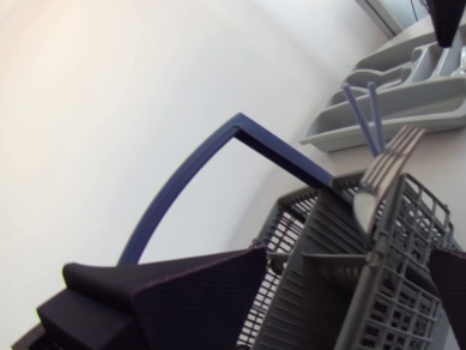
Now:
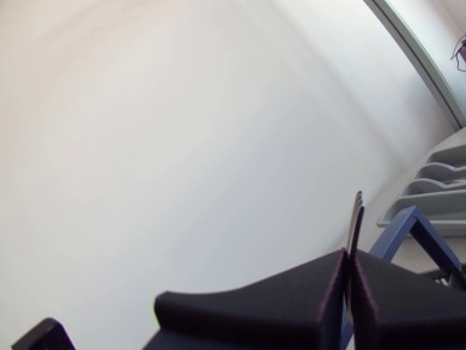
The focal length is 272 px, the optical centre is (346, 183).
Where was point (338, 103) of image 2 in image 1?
[259, 29]
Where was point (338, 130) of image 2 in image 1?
[261, 55]
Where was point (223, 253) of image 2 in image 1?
hidden
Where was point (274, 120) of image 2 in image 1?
[192, 59]
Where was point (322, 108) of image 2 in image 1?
[242, 37]
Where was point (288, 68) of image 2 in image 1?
[202, 6]
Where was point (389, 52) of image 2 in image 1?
out of view
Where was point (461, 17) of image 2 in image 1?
out of view
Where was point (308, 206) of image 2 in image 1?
hidden
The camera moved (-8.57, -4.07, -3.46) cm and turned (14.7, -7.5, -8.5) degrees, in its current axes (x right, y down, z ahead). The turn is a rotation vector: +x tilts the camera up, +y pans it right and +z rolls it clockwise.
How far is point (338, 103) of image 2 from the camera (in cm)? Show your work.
Match in image 1: (259, 29)
Lens distortion: too large to triangulate
Depth by eye ≈ 91.1 cm
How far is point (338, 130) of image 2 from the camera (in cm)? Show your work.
Match in image 1: (261, 55)
Lens distortion: too large to triangulate
Depth by eye ≈ 88.8 cm
